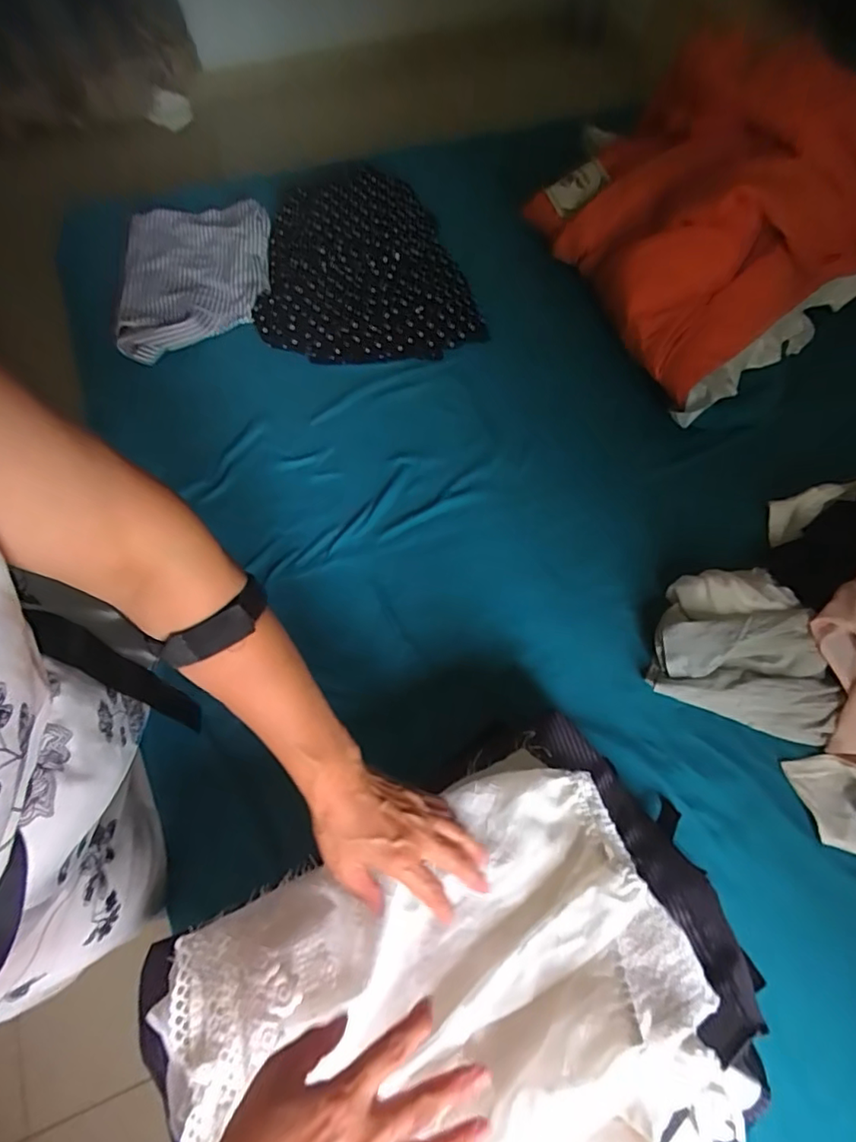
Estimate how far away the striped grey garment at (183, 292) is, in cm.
103.3
